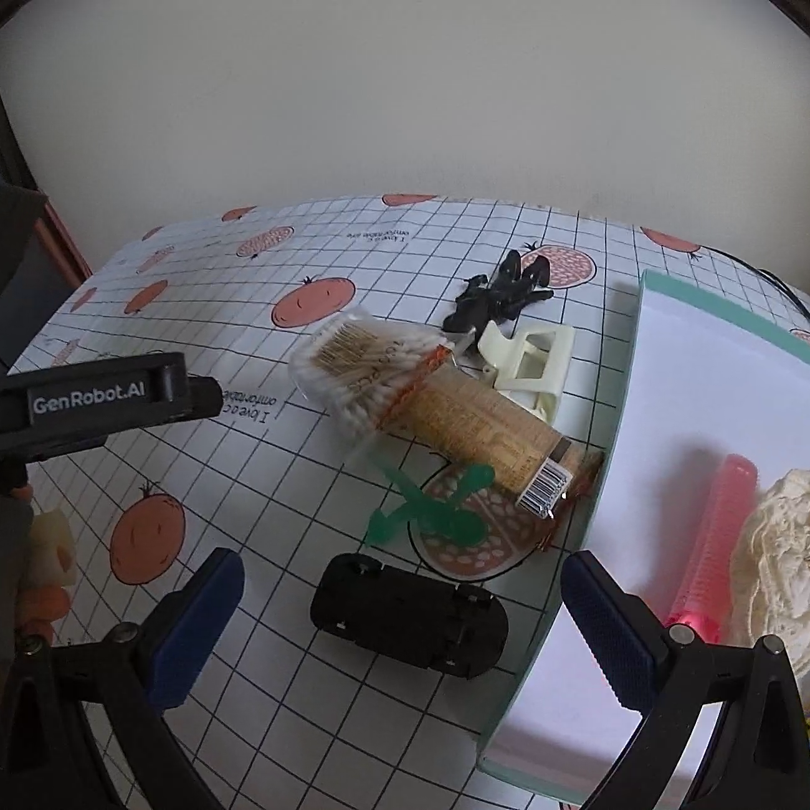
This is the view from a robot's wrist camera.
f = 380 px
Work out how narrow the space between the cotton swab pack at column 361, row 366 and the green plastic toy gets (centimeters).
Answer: 2.4
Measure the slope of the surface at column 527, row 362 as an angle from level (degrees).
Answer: 11
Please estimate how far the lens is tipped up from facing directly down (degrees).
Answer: 39
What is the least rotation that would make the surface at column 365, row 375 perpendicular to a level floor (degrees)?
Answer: 78
